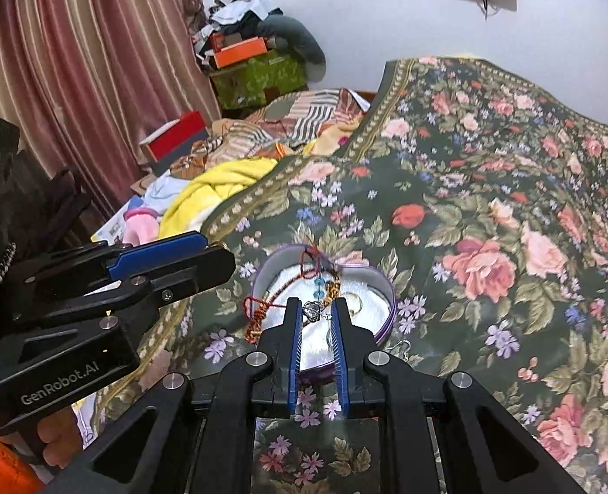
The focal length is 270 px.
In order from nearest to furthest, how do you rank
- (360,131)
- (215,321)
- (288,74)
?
(215,321) → (360,131) → (288,74)

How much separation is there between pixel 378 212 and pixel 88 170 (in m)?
1.62

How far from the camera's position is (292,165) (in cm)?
34.5

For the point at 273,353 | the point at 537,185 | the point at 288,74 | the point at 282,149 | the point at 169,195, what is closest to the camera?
the point at 273,353

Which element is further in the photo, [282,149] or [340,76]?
[340,76]

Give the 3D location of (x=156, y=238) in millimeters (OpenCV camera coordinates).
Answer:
(-310, -17, 505)

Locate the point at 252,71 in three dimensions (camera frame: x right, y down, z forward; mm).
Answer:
(-277, -923, 1185)

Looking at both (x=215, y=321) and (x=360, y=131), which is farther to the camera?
(x=360, y=131)

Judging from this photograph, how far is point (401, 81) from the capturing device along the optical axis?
481 mm

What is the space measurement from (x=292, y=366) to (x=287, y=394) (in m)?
0.01

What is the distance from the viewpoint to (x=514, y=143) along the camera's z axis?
353mm

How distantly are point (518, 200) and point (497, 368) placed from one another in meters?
0.21

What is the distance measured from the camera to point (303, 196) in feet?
0.90

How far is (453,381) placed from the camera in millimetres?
62

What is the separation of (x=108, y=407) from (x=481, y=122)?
75.0 cm

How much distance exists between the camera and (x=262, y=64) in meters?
1.20

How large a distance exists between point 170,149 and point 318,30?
3.581 feet

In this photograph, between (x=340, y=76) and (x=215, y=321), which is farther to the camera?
(x=340, y=76)

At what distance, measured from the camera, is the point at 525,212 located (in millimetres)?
192

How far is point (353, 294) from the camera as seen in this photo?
180 mm

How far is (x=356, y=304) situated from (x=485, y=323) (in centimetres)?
9.2

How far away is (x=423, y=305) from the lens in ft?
0.58

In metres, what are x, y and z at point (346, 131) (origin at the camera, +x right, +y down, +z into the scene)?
(0.091, -0.252, 0.548)
